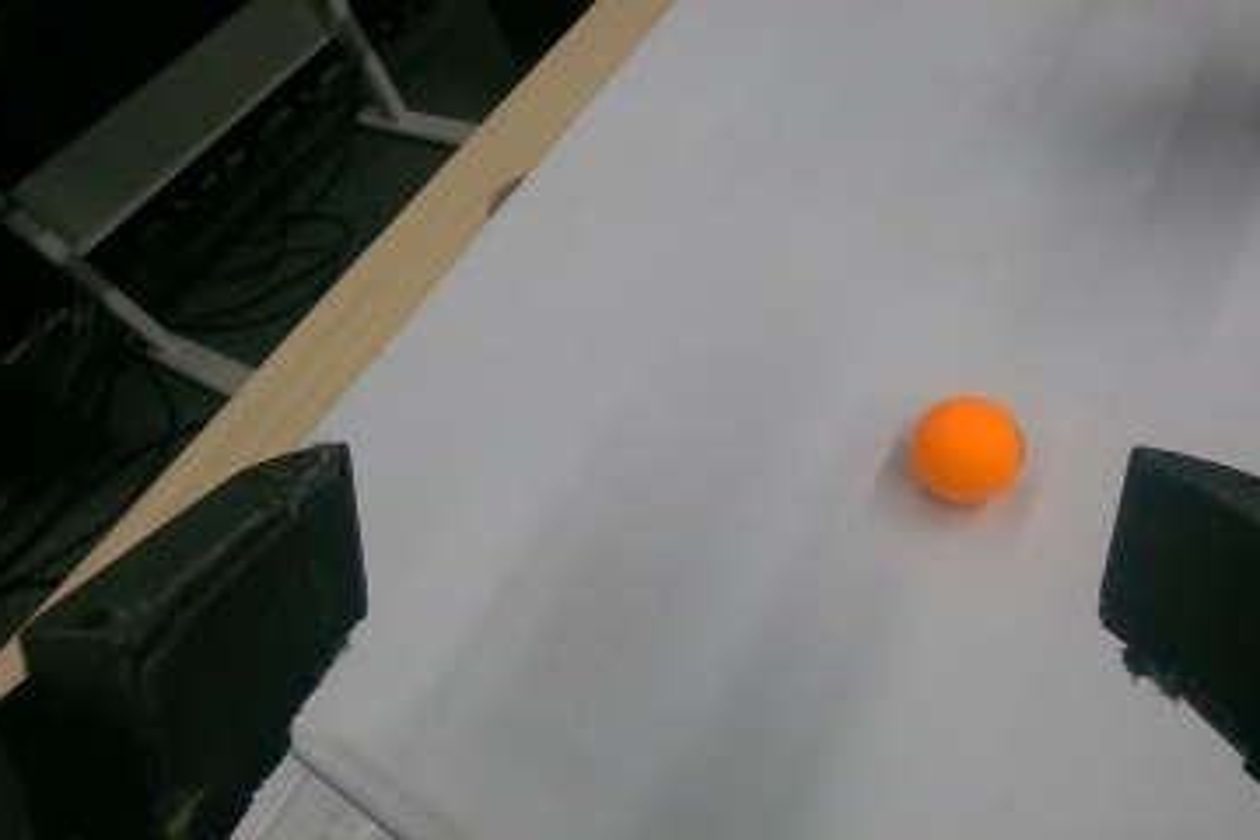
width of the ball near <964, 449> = 4 cm
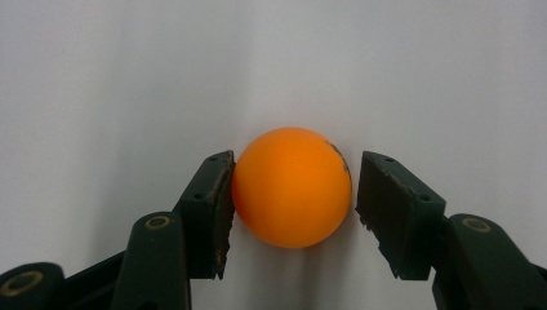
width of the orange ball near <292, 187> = 3 cm
